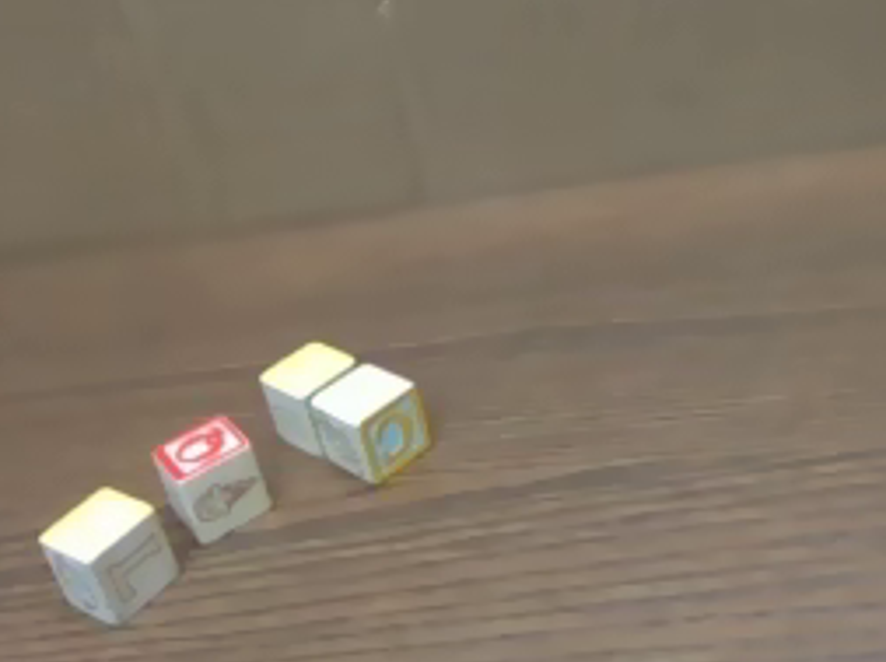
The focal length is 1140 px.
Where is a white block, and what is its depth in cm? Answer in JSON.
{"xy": [208, 467], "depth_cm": 41.0}
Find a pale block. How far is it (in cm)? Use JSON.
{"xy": [372, 425], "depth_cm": 42.0}
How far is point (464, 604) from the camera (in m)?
0.36
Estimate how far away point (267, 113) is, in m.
0.66
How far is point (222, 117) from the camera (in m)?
0.66
